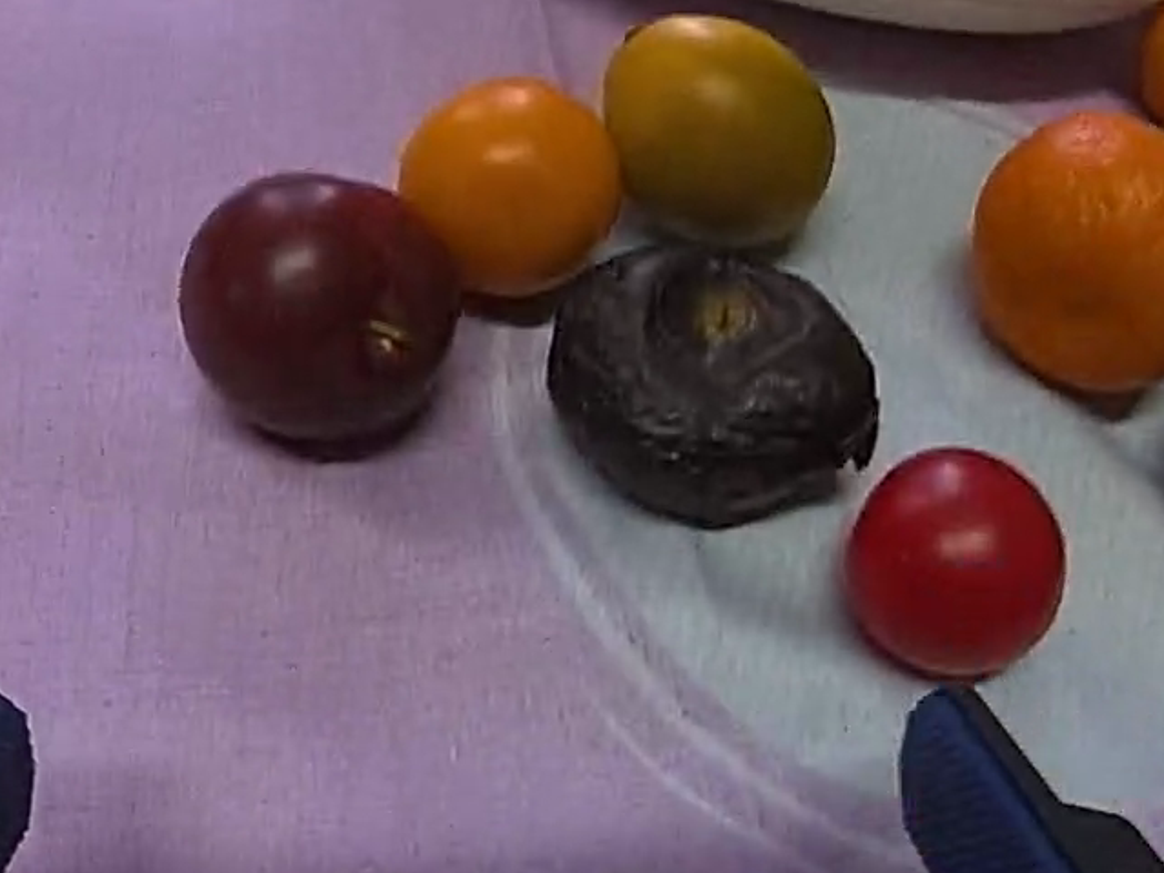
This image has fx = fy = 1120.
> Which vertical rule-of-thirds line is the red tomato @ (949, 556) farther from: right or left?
Left
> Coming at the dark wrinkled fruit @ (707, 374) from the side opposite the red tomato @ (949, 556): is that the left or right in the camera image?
Left
